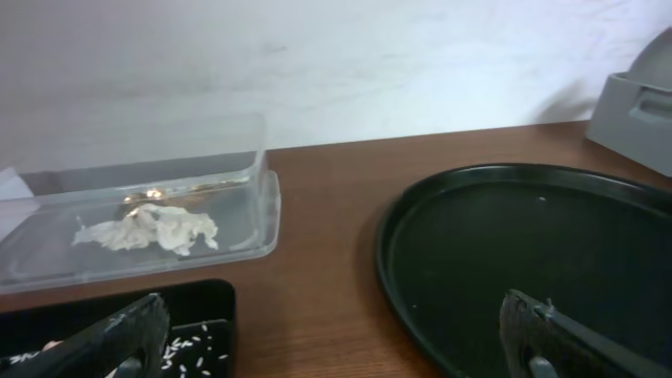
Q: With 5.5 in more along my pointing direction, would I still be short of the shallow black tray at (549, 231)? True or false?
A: true
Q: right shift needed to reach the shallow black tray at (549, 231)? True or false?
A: true
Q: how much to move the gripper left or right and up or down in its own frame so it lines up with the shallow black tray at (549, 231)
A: right by 9.3 in, then down by 5.3 in
